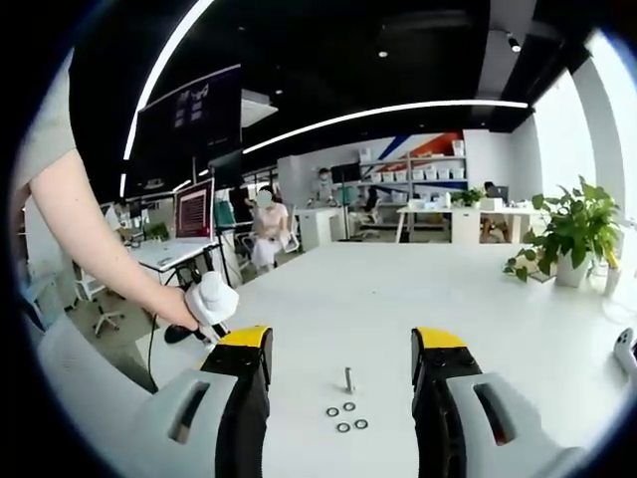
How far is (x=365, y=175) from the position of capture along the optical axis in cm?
580.2

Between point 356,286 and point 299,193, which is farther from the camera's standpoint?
point 299,193

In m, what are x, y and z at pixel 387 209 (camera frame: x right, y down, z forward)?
(1.371, -0.734, 5.547)

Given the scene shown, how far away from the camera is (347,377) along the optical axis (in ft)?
0.859

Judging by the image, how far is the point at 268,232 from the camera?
2433 millimetres

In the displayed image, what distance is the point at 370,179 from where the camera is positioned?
572.2 centimetres

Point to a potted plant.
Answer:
(577, 233)

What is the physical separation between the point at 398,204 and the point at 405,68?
3.593 metres

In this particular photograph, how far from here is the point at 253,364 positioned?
7.0cm

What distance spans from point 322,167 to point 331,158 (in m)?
0.396

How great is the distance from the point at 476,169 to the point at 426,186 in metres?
1.433

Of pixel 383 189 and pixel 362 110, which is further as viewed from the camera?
pixel 383 189

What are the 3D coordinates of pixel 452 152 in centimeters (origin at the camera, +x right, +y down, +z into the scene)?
(297.2, -216.2, 452.8)

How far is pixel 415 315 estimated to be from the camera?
0.468m

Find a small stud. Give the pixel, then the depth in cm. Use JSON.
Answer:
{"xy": [349, 380], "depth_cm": 26.3}

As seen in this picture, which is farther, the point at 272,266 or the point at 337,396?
the point at 272,266

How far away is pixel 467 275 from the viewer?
2.066ft

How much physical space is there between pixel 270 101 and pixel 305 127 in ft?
4.744

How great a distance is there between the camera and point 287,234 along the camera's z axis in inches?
100.90
